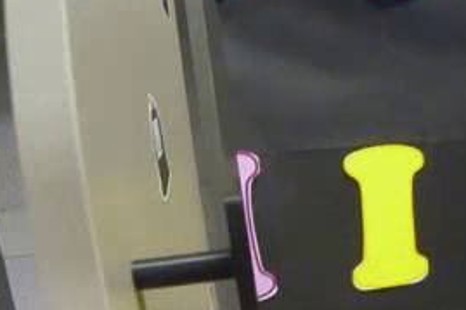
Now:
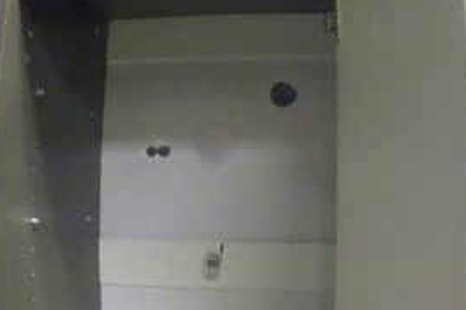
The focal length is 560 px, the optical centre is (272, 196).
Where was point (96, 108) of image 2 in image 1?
out of view
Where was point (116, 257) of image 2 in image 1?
[15, 228]
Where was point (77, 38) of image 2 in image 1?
out of view
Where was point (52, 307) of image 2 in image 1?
out of view
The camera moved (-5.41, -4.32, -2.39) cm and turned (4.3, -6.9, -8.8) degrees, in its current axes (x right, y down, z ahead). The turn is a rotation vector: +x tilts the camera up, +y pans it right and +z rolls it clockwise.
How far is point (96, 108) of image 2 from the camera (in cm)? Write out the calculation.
Match in image 1: out of view, so can't triangulate
Estimated depth ≈ 78.7 cm
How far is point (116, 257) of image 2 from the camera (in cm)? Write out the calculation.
Match in image 1: (15, 228)
Lens distortion: too large to triangulate
Estimated depth ≈ 79.2 cm
